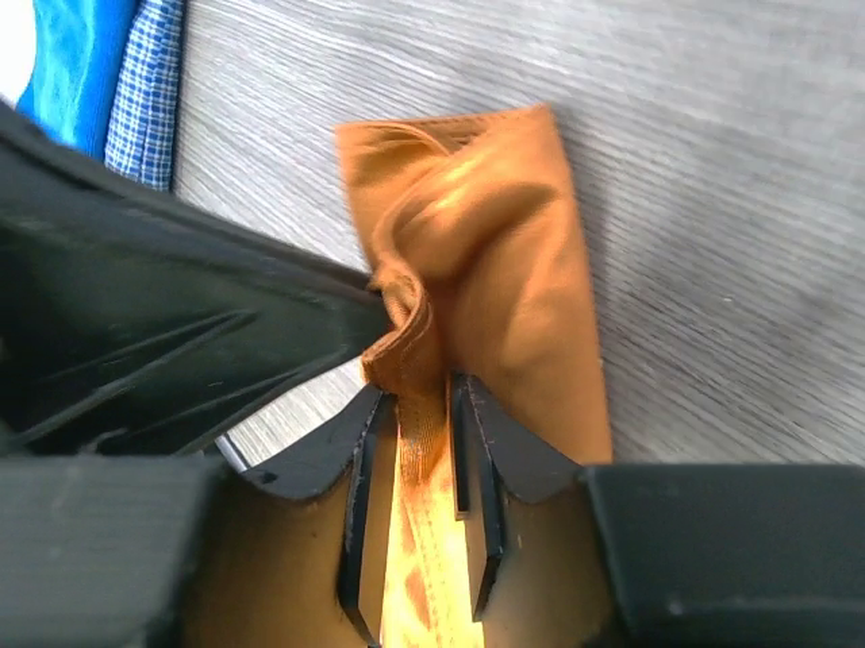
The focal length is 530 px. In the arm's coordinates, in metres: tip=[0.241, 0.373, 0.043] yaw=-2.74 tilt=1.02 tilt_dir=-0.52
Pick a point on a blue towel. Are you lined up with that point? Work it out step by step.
Blue towel: pixel (68, 97)
Spot straight below the gripper: (484, 372)
Gap right in the picture ≈ -0.273 m
Gap up in the picture ≈ 0.127 m
Picture right, in the arm's axes = (cos(yaw), sin(yaw)) = (cos(-2.74), sin(-2.74)) = (-0.920, -0.391)
Picture up, in the arm's axes = (-sin(yaw), cos(yaw)) = (0.391, -0.920)
Move = gap right · picture right + gap up · picture up = -0.273 · (-0.920, -0.391) + 0.127 · (0.391, -0.920) = (0.301, -0.010) m
Goal = tip + move = (0.241, 0.373) + (0.301, -0.010) = (0.542, 0.363) m
Length of the move = √(0.301² + (-0.010)²) = 0.301 m
Lined up (within 0.02 m)? 0.301 ≥ 0.02, so no
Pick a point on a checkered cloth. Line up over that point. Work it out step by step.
Checkered cloth: pixel (139, 147)
Spot straight below the gripper: (484, 372)
Gap right in the picture ≈ -0.223 m
Gap up in the picture ≈ 0.095 m
Picture right, in the arm's axes = (cos(yaw), sin(yaw)) = (cos(-2.74), sin(-2.74)) = (-0.920, -0.391)
Picture up, in the arm's axes = (-sin(yaw), cos(yaw)) = (0.391, -0.920)
Move = gap right · picture right + gap up · picture up = -0.223 · (-0.920, -0.391) + 0.095 · (0.391, -0.920) = (0.242, 0.000) m
Goal = tip + move = (0.241, 0.373) + (0.242, 0.000) = (0.483, 0.373) m
Length of the move = √(0.242² + 0.000²) = 0.242 m
Already lined up (within 0.02 m)? 0.242 ≥ 0.02, so no
